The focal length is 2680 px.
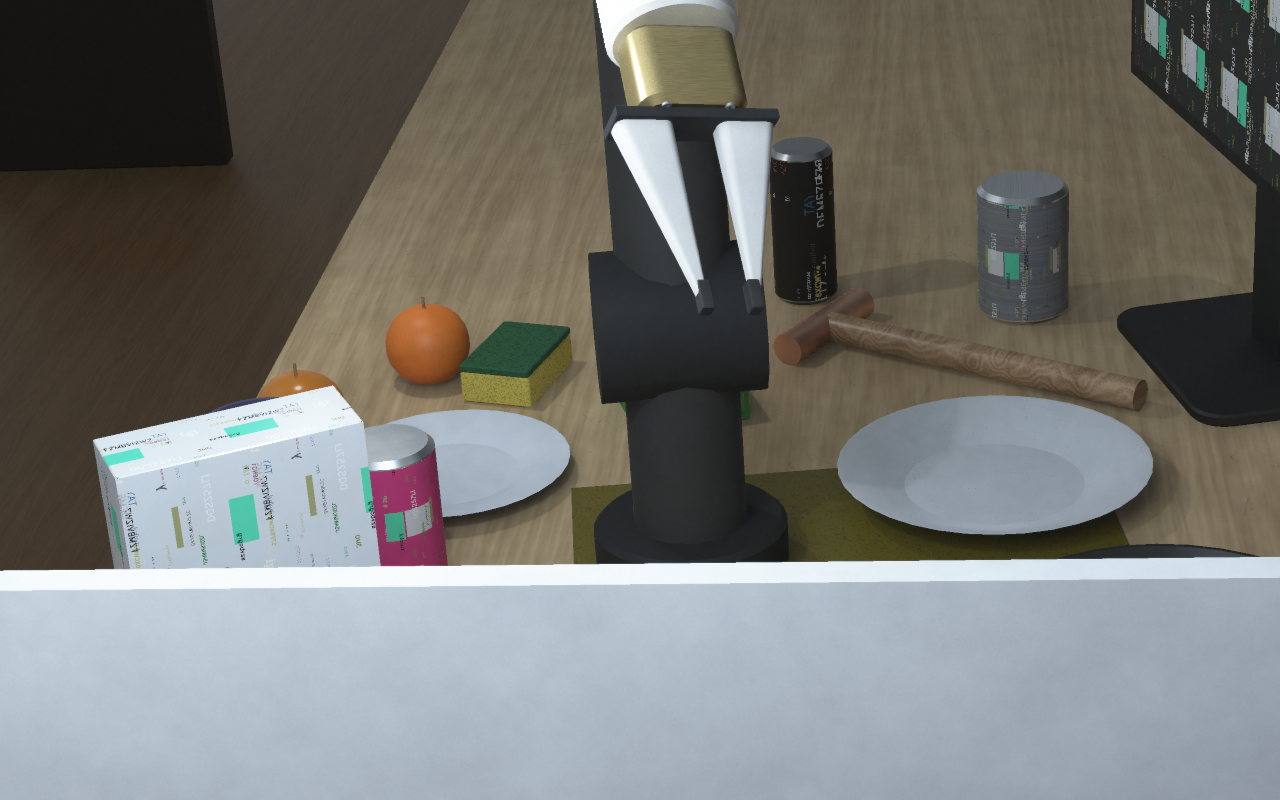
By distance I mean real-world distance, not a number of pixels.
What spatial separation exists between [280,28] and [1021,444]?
4.038 metres

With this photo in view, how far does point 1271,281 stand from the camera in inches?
81.26

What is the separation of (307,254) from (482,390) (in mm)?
2483

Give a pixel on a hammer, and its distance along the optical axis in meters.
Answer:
[951,354], 2.104 meters

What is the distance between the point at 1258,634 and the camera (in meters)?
1.233

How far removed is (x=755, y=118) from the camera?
135.0 cm

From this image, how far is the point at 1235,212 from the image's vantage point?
2389 mm

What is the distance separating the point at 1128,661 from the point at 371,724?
0.364 m

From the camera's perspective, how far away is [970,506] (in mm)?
1897

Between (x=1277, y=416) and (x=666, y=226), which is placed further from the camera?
(x=1277, y=416)

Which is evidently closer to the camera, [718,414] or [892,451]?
[718,414]

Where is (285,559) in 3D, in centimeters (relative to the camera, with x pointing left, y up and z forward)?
(21.1, -9.5, 159.3)

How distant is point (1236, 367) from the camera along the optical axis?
2068 mm

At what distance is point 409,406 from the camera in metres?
2.126

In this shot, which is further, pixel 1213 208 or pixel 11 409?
pixel 11 409

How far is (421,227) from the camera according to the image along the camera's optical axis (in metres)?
2.489

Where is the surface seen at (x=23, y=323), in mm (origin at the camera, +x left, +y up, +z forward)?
(1001, 124, 4349)

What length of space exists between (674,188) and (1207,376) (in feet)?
2.791
